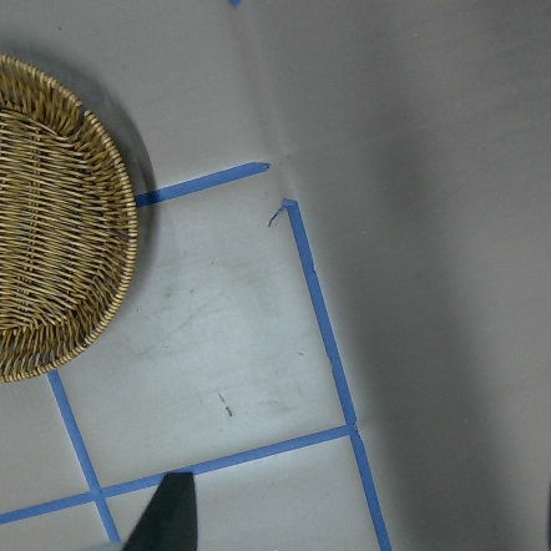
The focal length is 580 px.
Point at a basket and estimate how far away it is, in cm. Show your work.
Position in the image: (19, 177)
Edge pixels: (23, 64), (23, 378)
Apparent size = 378 − 64 = 314 px
Actual size ≈ 23.3 cm
Depth = focal length × actual size ÷ apparent size = 580 × 23.3 ÷ 314 = 43.0 cm
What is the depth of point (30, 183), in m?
0.454
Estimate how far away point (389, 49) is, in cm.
44.5
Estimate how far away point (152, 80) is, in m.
0.448
